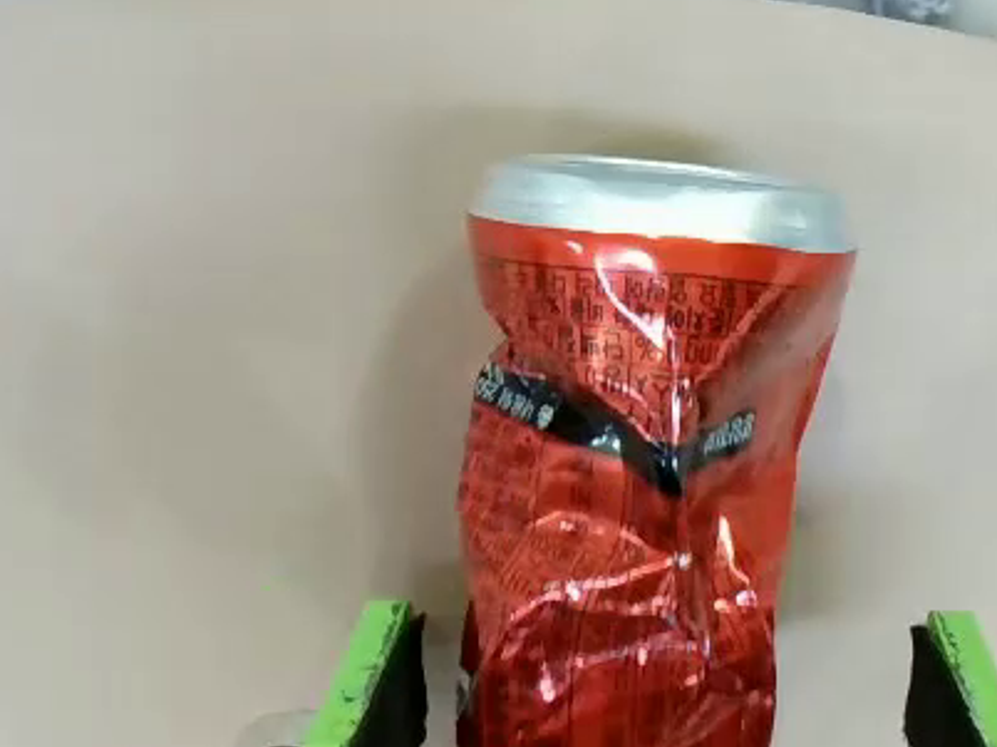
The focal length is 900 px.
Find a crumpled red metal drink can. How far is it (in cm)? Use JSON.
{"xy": [655, 418], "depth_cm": 10.3}
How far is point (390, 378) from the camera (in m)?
0.146
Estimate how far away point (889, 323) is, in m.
0.158
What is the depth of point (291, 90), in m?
0.130
